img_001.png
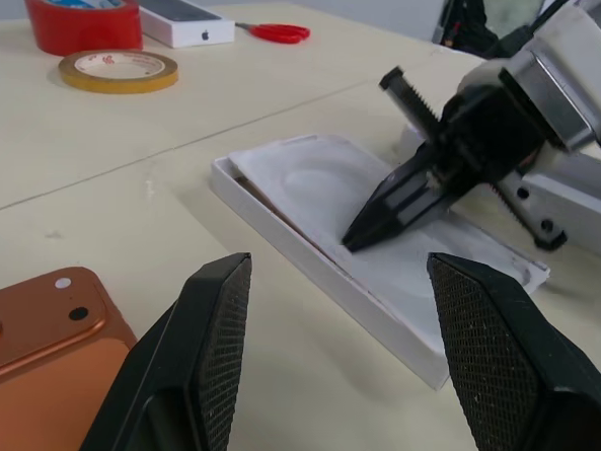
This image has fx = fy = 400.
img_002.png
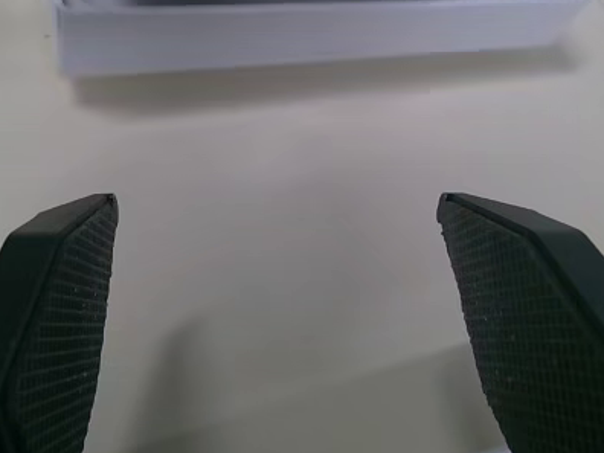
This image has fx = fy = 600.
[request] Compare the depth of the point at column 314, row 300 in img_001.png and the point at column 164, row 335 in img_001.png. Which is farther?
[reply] point at column 314, row 300 in img_001.png
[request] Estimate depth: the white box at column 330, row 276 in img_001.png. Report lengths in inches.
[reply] 7.4
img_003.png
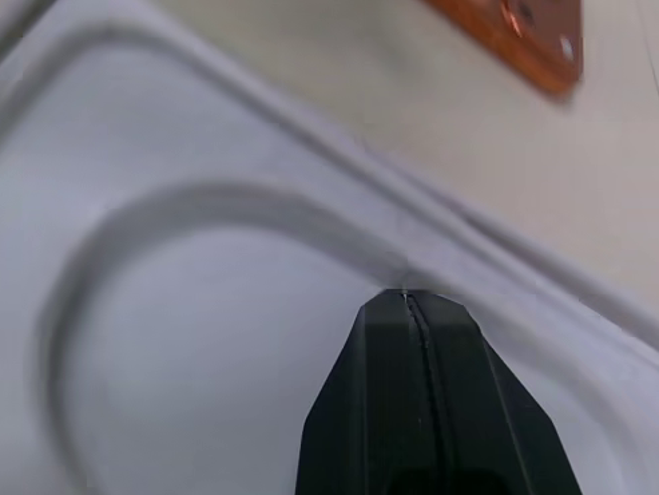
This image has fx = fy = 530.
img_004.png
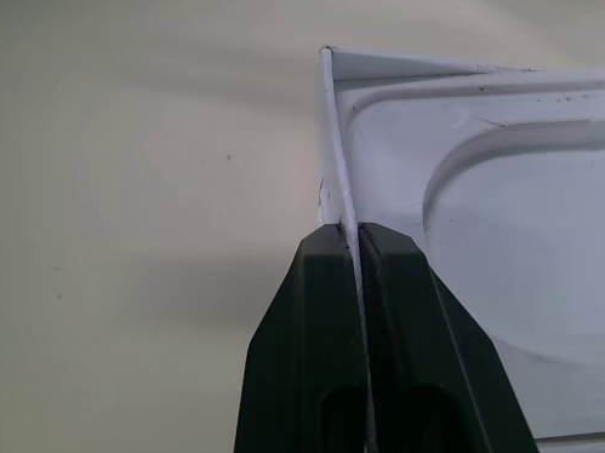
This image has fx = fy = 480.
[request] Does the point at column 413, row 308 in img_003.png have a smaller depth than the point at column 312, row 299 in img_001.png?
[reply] Yes
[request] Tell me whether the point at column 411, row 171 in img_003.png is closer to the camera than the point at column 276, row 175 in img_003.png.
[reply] No
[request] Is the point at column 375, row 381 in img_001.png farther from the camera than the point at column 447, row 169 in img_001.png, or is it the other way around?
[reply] point at column 447, row 169 in img_001.png
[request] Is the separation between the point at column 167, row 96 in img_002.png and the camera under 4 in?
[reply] No
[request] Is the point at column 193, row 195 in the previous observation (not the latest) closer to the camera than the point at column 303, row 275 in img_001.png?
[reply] Yes
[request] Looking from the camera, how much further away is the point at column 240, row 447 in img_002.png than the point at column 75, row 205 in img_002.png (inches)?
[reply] 1.3
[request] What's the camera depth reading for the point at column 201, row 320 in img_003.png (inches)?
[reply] 3.4
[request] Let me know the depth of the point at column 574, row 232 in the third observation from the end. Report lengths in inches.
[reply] 3.2
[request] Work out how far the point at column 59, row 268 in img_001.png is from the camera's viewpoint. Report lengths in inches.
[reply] 7.3
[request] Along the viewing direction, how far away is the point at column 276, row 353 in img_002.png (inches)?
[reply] 5.4
